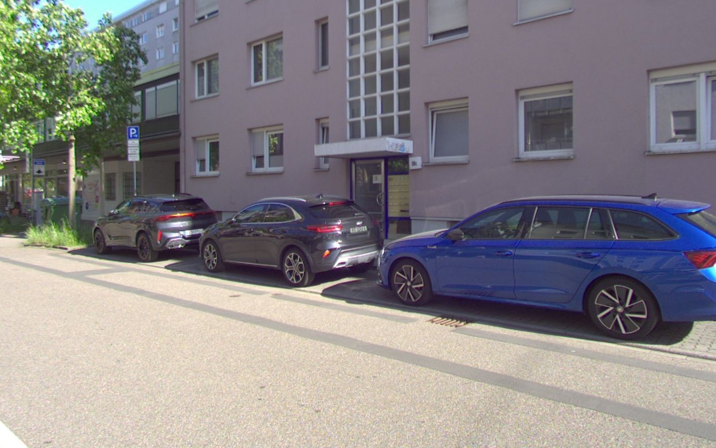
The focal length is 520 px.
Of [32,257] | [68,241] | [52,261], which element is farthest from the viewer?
[68,241]

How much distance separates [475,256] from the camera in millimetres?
6556

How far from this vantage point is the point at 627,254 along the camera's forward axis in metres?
5.46

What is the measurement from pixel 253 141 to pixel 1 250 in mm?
8799

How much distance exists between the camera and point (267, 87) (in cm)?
1575

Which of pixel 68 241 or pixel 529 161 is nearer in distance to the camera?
pixel 529 161

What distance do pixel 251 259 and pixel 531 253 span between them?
5.42 m

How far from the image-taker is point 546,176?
10327mm

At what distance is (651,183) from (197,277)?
8.63m

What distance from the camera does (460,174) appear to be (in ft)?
38.0

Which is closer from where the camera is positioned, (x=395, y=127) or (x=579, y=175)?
(x=579, y=175)

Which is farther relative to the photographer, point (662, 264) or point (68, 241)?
point (68, 241)

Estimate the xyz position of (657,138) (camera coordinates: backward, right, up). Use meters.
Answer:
(-9.27, 5.34, 1.49)

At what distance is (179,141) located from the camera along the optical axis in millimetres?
19650

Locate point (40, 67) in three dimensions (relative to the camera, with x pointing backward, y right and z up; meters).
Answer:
(-16.24, -10.38, 4.94)

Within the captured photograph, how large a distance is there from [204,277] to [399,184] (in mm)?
5292

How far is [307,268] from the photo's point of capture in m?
8.61

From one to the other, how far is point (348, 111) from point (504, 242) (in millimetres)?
8360

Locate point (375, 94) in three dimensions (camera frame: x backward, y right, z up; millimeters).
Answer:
(-13104, 434, 3239)

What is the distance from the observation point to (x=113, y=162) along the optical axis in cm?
2760

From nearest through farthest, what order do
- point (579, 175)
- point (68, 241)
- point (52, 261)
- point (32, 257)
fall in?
point (579, 175) < point (52, 261) < point (32, 257) < point (68, 241)

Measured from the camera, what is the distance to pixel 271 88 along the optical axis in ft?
51.4

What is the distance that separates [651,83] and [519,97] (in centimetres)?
243
